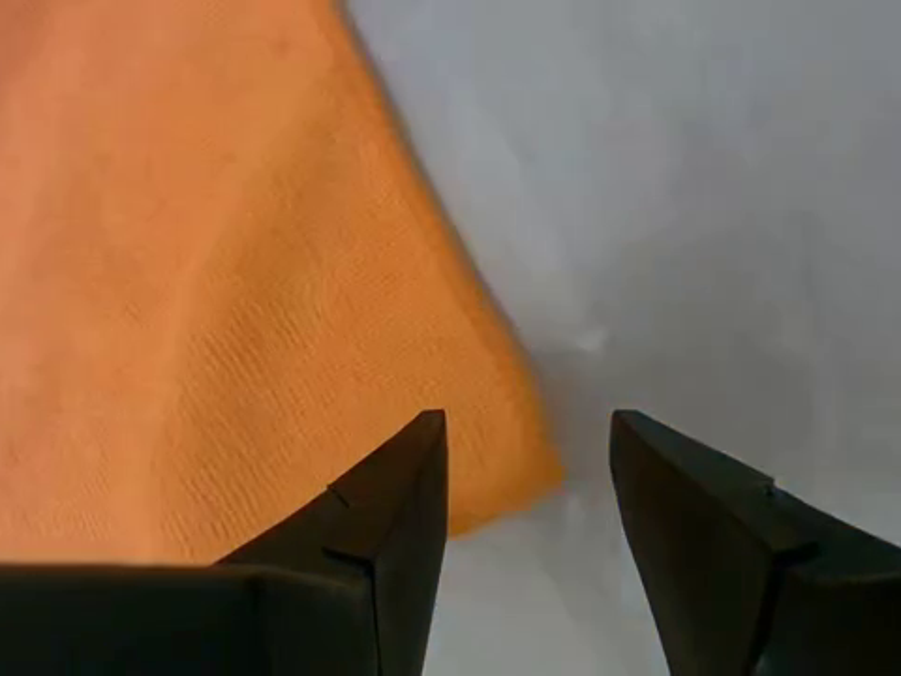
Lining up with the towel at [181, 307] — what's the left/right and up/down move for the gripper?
Move the gripper 8.3 centimetres to the left and 1.3 centimetres up.
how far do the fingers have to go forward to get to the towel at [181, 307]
It's 4.6 centimetres.
